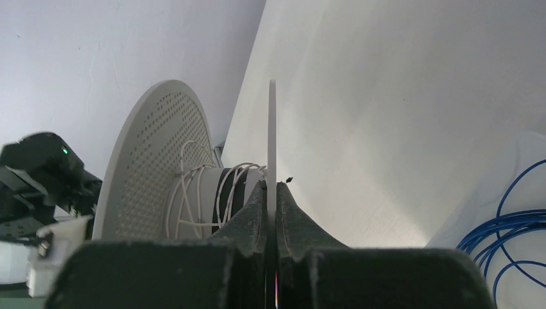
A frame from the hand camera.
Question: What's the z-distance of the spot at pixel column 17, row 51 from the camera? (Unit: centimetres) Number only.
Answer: 54.4

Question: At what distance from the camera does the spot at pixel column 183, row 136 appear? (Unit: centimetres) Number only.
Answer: 17.5

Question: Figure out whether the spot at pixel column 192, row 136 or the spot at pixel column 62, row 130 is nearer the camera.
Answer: spot at pixel column 192, row 136

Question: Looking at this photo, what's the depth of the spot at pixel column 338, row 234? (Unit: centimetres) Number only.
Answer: 36.4

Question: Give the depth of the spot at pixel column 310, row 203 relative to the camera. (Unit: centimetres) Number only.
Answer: 42.3

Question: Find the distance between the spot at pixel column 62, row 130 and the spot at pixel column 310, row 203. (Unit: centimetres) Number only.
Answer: 63.0

